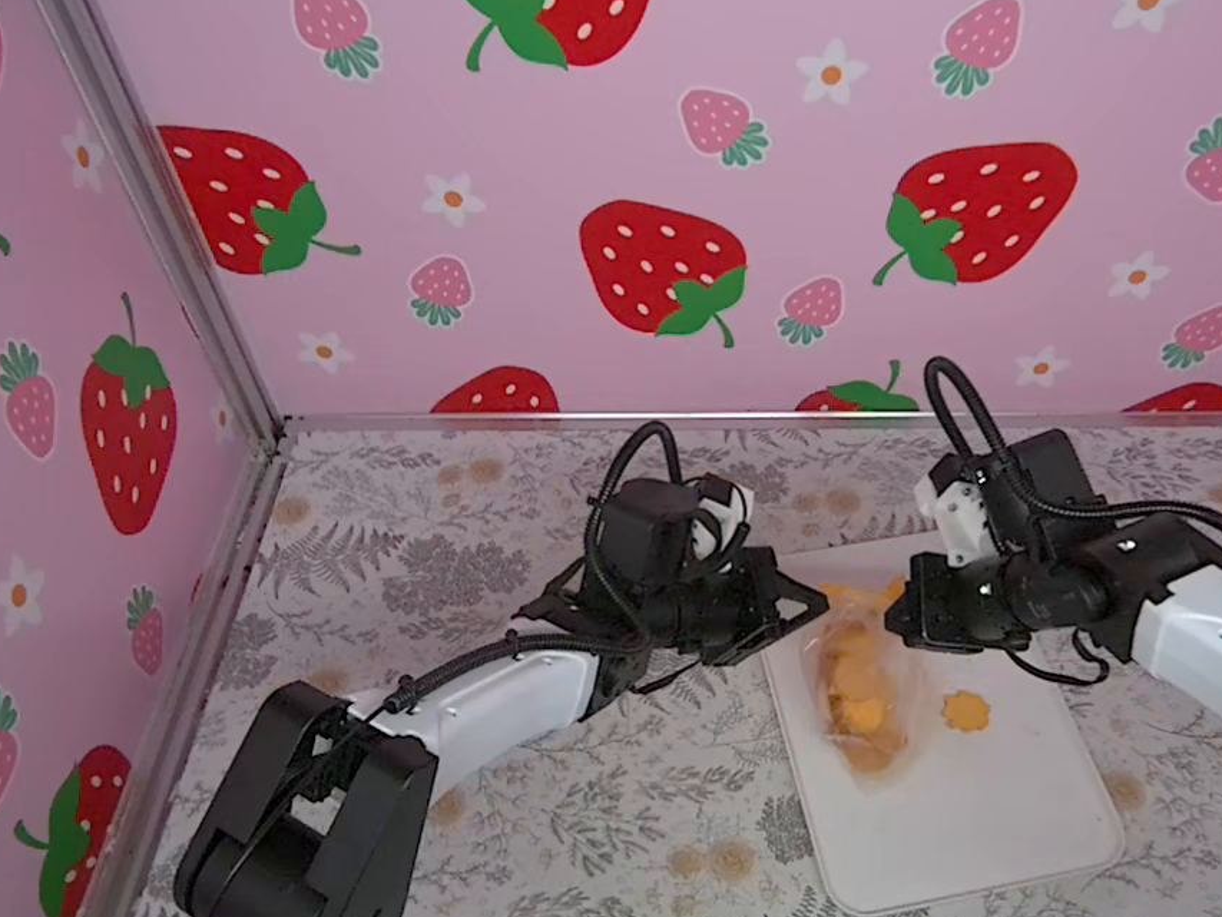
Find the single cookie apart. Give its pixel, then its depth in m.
(964, 711), 0.990 m
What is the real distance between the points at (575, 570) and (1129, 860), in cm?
54.9
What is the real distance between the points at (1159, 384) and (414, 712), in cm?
102.2
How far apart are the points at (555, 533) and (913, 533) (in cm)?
39.0
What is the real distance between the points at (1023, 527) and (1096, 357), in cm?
63.3
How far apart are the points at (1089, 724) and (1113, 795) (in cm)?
7.6
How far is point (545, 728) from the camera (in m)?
0.65
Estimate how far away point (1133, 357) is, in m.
1.21
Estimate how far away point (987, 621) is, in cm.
72.2
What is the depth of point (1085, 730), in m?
0.98
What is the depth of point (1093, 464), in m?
1.20
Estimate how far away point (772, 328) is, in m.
1.18
